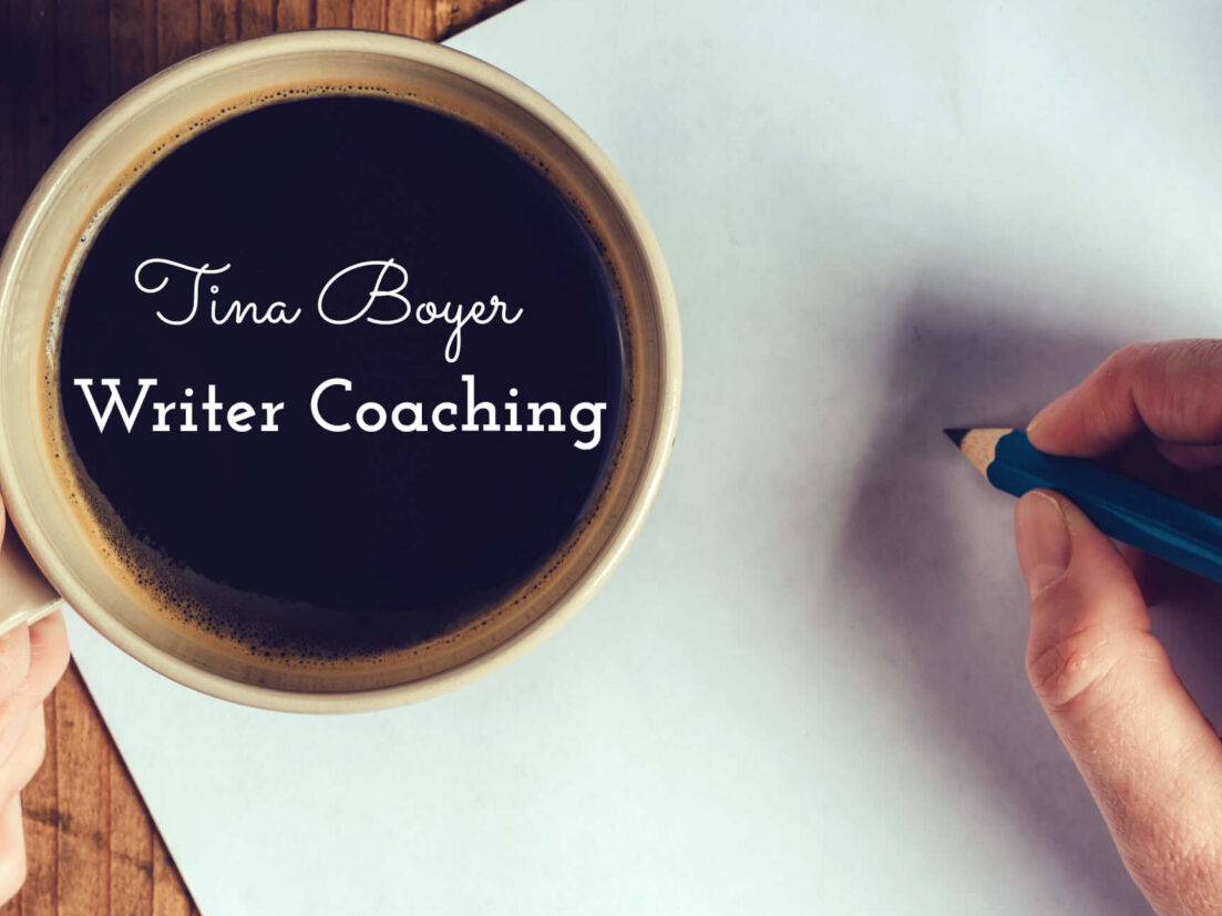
[request] What's the distance to the ceramic mug seen at (38, 370) from the camera position, in millimeters?
[reply] 240
[request] Tell me if the spot at pixel (403, 247) is nearer to the camera than 430 millimeters.
[reply] yep
[request] What's the z-distance of the coffee cup seen at (334, 387) from the camera, in millimeters?
[reply] 249
[request] What's the depth of the spot at pixel (271, 776) in this frame, in millimeters?
[reply] 299
